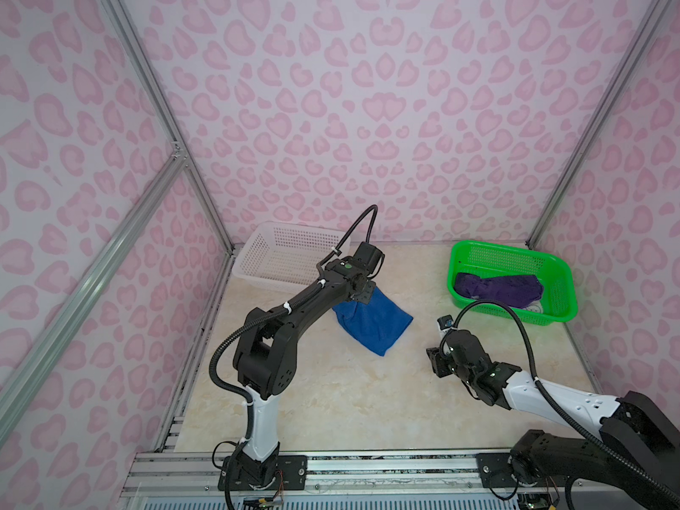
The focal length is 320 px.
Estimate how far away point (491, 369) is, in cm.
66.4
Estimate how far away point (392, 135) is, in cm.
95.1
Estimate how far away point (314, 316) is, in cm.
58.2
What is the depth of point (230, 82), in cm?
83.5
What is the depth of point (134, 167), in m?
0.785
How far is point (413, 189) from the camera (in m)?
1.086
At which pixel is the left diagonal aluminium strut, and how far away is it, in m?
(170, 168), 0.881 m
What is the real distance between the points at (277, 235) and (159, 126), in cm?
47.0
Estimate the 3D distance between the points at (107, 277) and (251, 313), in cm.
36.7
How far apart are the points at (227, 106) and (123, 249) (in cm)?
46.9
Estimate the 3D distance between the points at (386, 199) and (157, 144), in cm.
69.6
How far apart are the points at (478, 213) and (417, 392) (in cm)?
67.6
